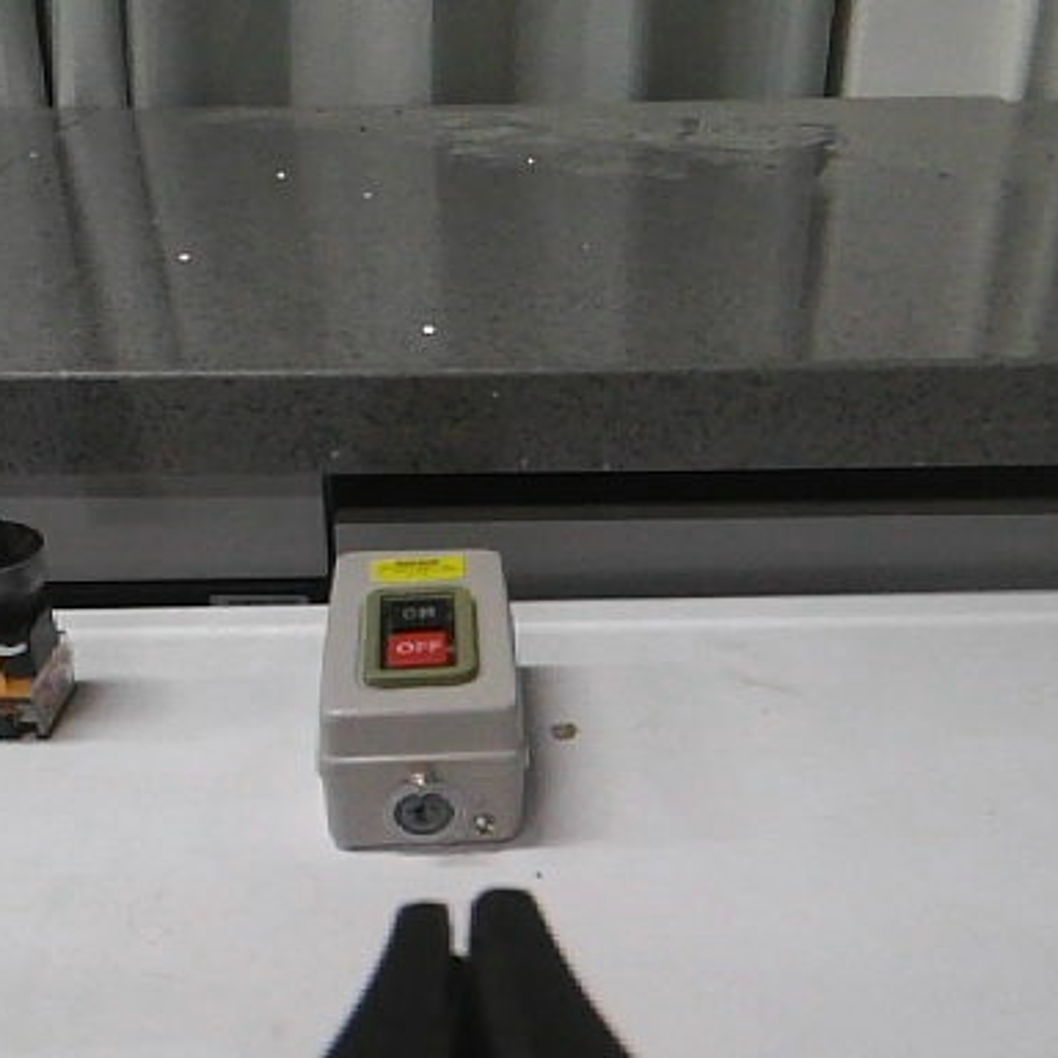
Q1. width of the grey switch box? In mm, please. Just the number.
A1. 55

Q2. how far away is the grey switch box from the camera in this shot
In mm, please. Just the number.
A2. 375

